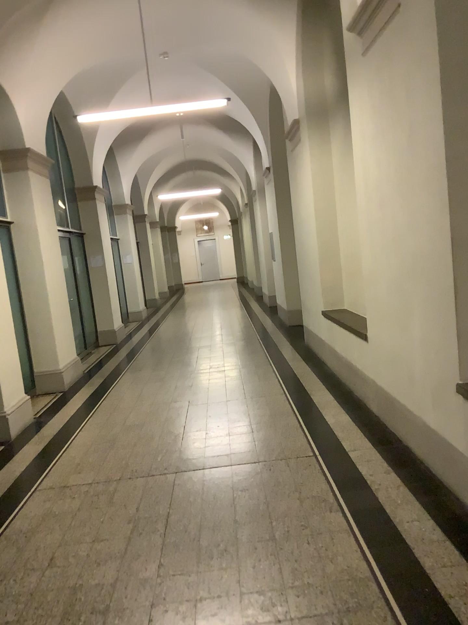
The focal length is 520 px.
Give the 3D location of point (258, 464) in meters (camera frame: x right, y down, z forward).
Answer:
(0.18, 1.13, 3.71)

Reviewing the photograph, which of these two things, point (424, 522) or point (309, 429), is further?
point (309, 429)

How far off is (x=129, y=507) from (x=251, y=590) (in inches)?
46.2

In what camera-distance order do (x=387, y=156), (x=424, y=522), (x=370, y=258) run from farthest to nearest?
(x=370, y=258), (x=387, y=156), (x=424, y=522)

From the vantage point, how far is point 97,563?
267cm

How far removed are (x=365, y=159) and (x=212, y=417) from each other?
2.62 metres

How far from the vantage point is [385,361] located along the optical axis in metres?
3.97

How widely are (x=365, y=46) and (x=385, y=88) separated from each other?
20.3 inches

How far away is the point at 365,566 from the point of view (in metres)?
2.41

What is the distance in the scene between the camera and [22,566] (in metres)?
2.70

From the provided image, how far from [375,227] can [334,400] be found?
177 centimetres

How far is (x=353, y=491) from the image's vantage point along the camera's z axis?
3135 mm

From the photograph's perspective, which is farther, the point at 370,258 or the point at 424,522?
the point at 370,258

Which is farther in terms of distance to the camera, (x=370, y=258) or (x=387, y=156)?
(x=370, y=258)

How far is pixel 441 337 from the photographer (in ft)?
9.50

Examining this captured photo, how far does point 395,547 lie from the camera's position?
8.30 ft

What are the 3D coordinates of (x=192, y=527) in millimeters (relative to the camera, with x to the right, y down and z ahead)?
(-228, 1252, 2932)

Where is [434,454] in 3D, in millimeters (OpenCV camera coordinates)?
(1257, 927, 3242)

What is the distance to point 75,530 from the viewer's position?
3035 mm

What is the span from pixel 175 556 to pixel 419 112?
8.82 ft

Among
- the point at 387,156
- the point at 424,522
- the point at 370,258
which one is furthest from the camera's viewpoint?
the point at 370,258

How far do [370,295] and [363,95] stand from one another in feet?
4.95

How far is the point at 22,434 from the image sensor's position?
4.69 metres
